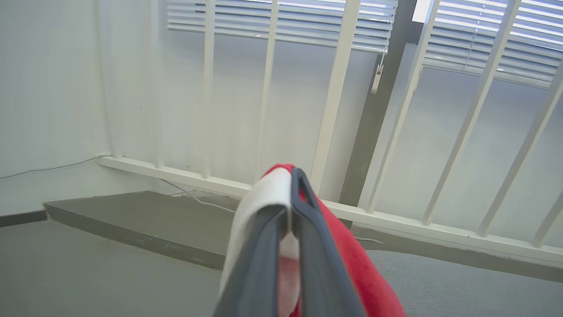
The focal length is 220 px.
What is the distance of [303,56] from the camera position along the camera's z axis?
823 millimetres

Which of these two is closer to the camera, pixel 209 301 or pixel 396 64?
pixel 209 301

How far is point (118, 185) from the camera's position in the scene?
93.0 cm

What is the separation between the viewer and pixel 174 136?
1.038 meters

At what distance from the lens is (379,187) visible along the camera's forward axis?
68.5 cm

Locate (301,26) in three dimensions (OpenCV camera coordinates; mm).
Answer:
(64, -383, 619)

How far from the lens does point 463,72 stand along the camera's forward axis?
605 mm

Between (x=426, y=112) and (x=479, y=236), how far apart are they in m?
0.457

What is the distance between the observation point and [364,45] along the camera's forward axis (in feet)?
2.065

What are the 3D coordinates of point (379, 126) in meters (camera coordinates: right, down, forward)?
(0.373, -0.121, 0.799)

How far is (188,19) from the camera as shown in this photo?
2.357 feet

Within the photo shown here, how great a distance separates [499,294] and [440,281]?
9.5 cm

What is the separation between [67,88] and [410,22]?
116.1 cm

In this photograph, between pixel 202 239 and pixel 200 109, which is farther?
pixel 200 109

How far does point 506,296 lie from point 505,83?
0.748m

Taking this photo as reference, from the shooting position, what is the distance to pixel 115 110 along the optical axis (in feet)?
2.611

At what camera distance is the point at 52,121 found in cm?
72.8

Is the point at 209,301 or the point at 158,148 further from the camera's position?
the point at 158,148

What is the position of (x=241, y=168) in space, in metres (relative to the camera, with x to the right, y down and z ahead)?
(-0.182, 0.047, 1.028)

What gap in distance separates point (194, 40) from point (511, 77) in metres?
1.083

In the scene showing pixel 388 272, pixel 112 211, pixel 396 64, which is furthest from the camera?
pixel 112 211

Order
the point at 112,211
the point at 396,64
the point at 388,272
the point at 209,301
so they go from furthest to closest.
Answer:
1. the point at 112,211
2. the point at 396,64
3. the point at 209,301
4. the point at 388,272

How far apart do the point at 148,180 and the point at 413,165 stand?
1.163 m
